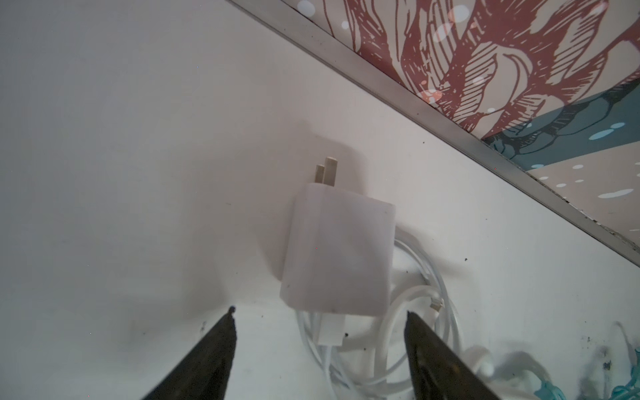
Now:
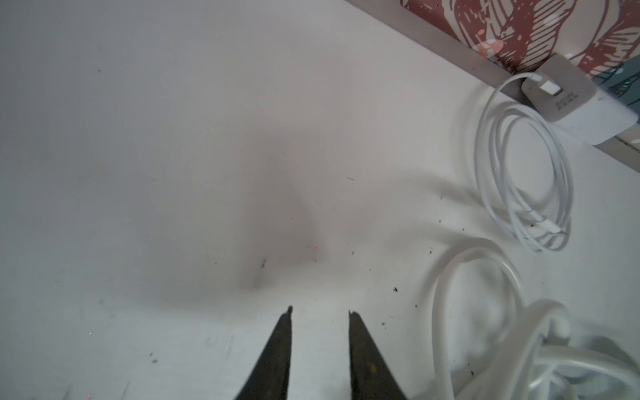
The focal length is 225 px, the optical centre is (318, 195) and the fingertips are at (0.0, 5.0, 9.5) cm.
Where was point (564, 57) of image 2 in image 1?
[488, 111]
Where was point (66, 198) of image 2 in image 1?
out of view
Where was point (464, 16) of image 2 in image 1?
[409, 67]
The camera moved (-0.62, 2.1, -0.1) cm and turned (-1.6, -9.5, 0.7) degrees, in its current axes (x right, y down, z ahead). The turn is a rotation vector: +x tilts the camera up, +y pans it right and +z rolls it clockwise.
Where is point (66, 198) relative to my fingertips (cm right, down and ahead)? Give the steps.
Match in image 1: out of view, so can't triangulate
Estimated depth ~ 9.2 cm
Right of the camera = (x - centre x) * depth / focal length = (66 - 318) * 9.2 / 225 = -10.3 cm
Down from the camera = (y - centre y) * depth / focal length = (198 - 195) * 9.2 / 225 = 0.1 cm
Offset = (right, down, depth) - fingertips = (-10.3, 0.1, 9.2) - (0.0, 5.0, 9.5) = (-10.3, -4.9, -0.3) cm
Is that point where the fingertips would close? no
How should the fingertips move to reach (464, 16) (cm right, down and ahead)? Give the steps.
Match in image 1: (409, 67)
Lens distortion: small
With the camera's turn undone = (409, 67) rotated by (1.6, 9.5, -0.7) degrees = (456, 45)
Disparity in y = 45 - 16 = 29 px
Pixels from centre = 45 - 195 = -150 px
Depth = (focal length * move down - pixels from centre * move ahead) / disparity = (225 * 2.1 - (-150) * (-0.1)) / 29 = (472.5 - 15) / 29 = 457.5 / 29 = 15.8 cm
Right of the camera ~ 10.3 cm
Down from the camera ~ -11.8 cm
Offset = (right, down, depth) - fingertips = (10.3, -11.8, 15.8) - (0.0, 5.0, 9.5) = (10.3, -16.8, 6.3) cm
Is that point where the fingertips would close? no
